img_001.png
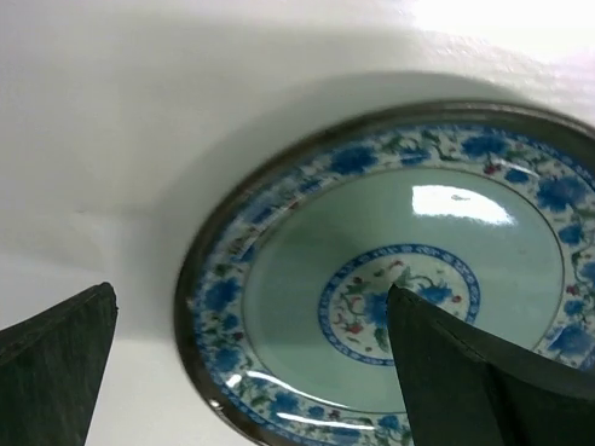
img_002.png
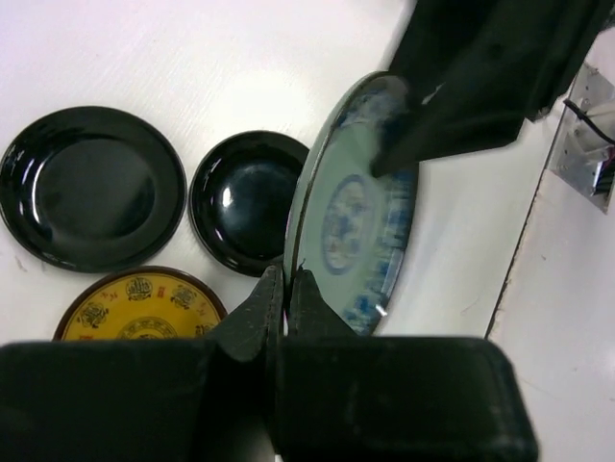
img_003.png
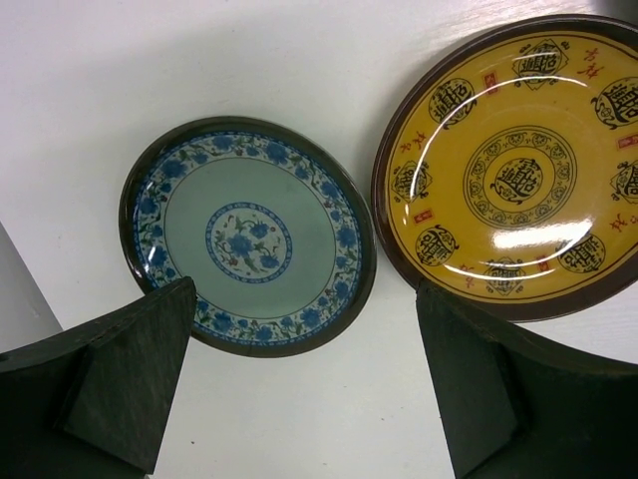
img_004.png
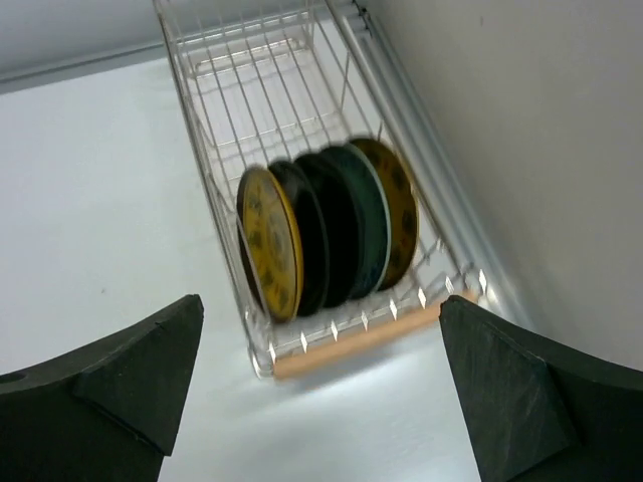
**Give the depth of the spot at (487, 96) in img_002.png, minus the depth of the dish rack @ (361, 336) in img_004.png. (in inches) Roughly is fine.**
-2 in

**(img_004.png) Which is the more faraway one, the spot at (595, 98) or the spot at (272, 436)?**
the spot at (272, 436)

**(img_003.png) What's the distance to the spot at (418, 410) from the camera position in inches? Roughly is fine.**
11 in

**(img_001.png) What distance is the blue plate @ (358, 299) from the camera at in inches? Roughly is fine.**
6 in

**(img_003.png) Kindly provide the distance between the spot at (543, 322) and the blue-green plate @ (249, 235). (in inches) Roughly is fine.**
7 in

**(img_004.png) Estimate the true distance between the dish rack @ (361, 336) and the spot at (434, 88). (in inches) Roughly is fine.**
16 in

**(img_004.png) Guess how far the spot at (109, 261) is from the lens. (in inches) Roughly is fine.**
18 in

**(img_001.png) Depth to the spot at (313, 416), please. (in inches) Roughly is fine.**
7 in

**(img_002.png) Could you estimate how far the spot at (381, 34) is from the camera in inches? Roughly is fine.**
19 in

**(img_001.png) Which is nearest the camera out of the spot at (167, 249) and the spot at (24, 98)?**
the spot at (24, 98)

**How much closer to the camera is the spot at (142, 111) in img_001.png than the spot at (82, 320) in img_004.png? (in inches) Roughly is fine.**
11 in

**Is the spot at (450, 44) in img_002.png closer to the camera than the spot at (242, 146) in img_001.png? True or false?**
false

